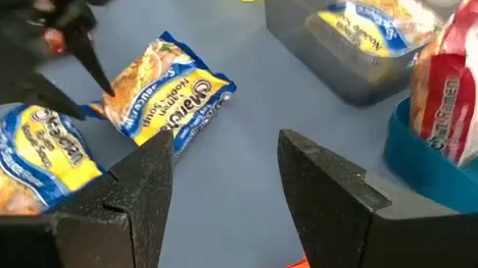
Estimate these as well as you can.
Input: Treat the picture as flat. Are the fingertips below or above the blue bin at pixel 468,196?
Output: above
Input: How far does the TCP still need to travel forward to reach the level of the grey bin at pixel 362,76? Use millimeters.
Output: about 200 mm
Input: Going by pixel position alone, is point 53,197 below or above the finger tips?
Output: below
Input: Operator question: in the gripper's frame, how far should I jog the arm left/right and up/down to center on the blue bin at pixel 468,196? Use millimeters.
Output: 169 mm to the right / 90 mm down
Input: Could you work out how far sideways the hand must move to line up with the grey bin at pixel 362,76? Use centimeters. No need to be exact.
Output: 14 cm to the right
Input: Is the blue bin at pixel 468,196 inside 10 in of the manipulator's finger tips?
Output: yep
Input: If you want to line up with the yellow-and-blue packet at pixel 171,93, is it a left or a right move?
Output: left
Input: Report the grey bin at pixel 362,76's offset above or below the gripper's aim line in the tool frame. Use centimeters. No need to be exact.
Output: 4 cm down
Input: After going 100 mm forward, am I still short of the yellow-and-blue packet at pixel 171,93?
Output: yep
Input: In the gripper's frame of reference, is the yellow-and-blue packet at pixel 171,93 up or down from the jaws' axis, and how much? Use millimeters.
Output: 62 mm down
